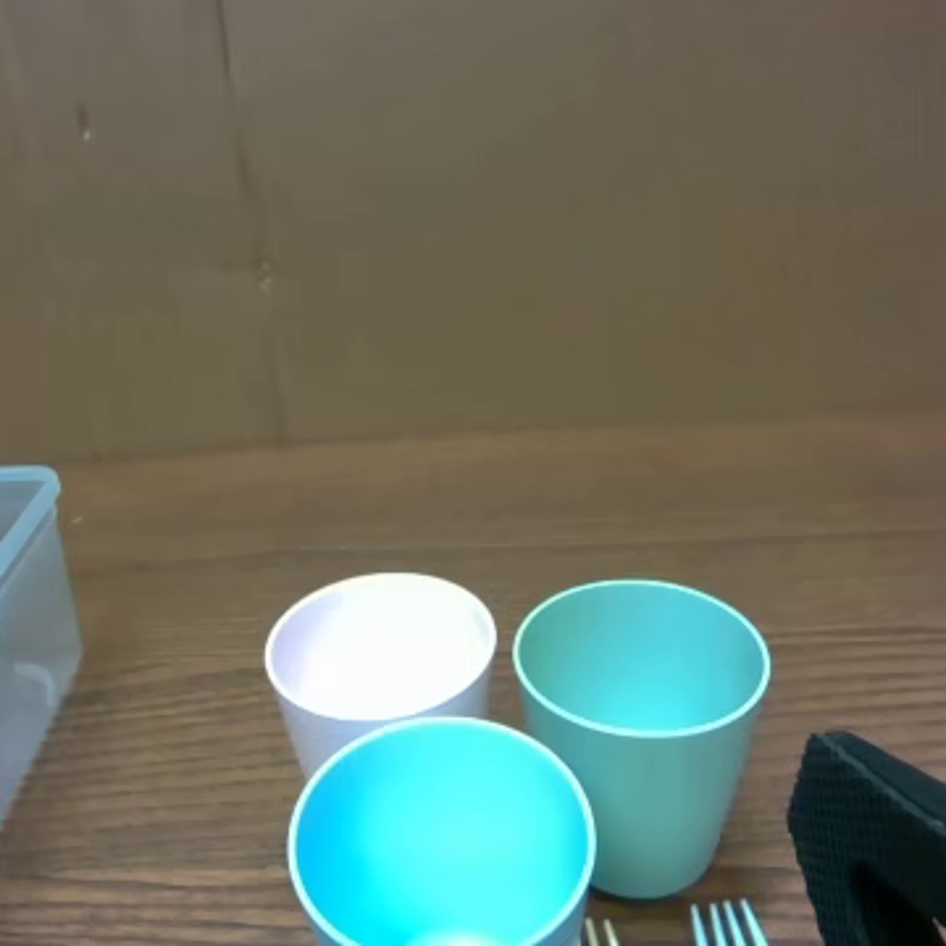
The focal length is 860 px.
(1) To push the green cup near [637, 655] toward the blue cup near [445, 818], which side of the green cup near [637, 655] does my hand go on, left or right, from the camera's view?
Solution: right
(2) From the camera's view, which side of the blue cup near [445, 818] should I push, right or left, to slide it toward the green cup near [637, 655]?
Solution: left
